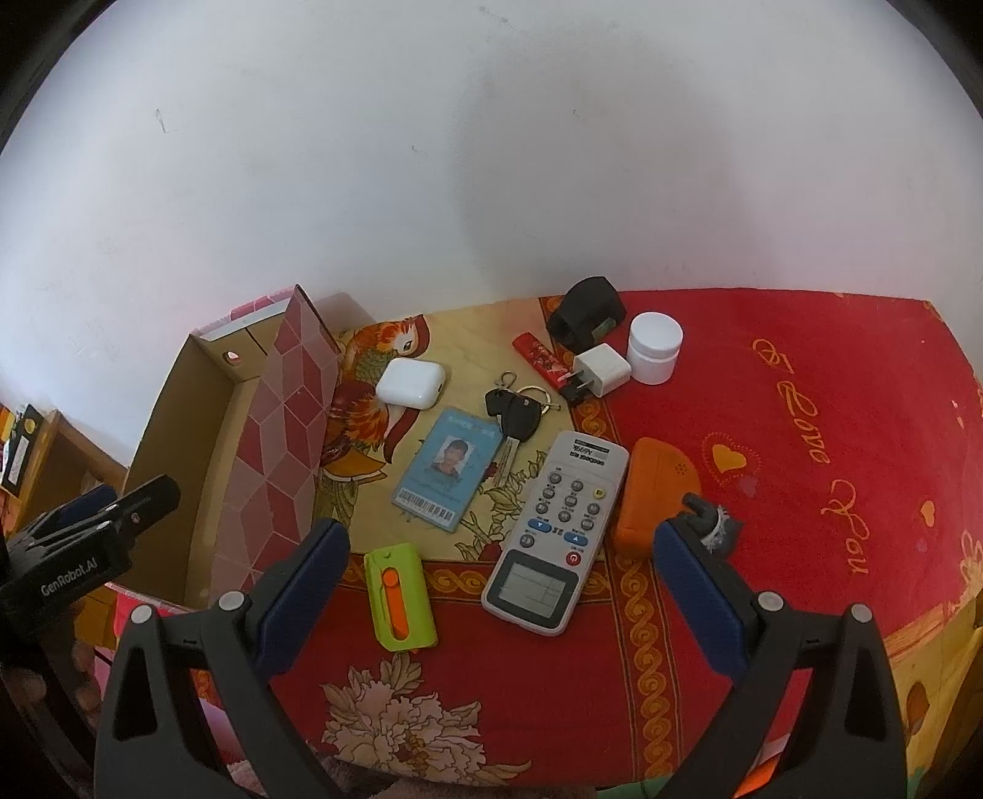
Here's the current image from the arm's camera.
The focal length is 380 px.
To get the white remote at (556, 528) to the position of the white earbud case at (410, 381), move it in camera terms 11 centimeters left, 10 centimeters up and 9 centimeters forward.
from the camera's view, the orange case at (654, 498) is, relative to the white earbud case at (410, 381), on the right.
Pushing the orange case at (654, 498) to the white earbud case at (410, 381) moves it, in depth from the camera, farther
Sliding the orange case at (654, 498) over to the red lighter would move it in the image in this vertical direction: up.
